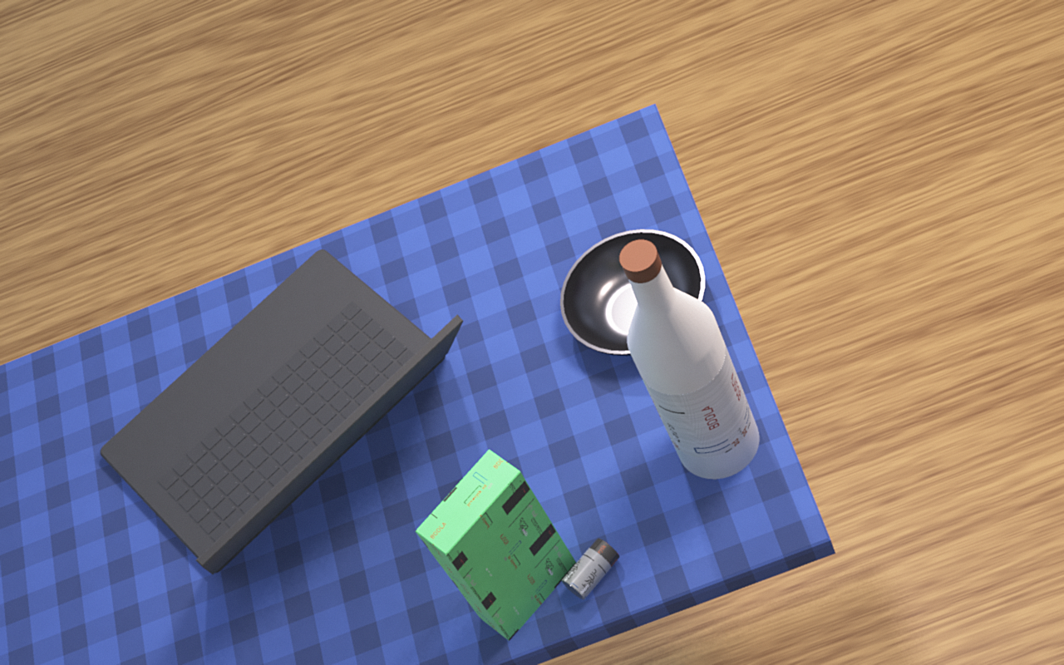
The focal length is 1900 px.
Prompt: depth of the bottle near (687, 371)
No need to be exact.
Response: Approximately 156 cm.

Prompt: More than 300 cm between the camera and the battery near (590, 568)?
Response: Nope.

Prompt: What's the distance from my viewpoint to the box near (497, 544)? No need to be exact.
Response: It's 159 cm away.

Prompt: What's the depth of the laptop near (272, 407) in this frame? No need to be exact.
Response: The laptop near (272, 407) sits about 188 cm away.

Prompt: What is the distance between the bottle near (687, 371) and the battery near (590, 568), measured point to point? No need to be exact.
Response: Somewhere around 22 cm.

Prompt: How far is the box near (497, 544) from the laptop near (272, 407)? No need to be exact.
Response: The distance is about 38 cm.

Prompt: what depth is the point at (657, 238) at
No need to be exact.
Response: 183 cm from the camera.

